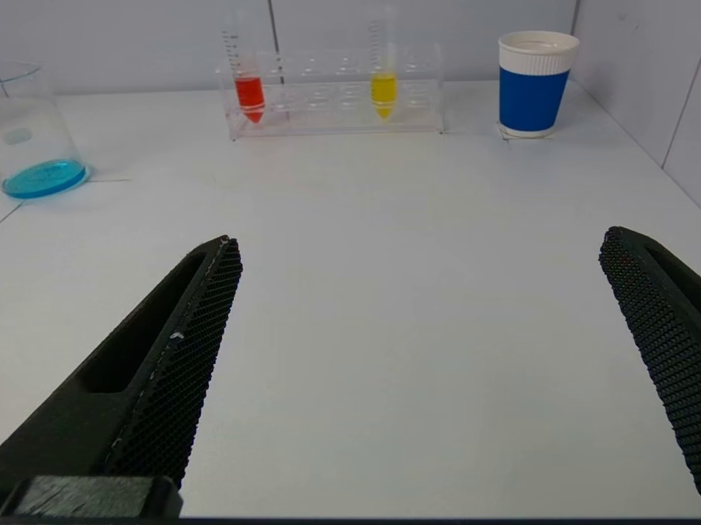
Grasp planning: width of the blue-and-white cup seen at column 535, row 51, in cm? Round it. 6 centimeters
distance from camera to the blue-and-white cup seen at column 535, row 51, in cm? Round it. 45 centimeters
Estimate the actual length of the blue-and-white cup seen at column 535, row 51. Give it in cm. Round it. 11 centimeters
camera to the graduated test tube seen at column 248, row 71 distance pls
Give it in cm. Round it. 52 centimeters
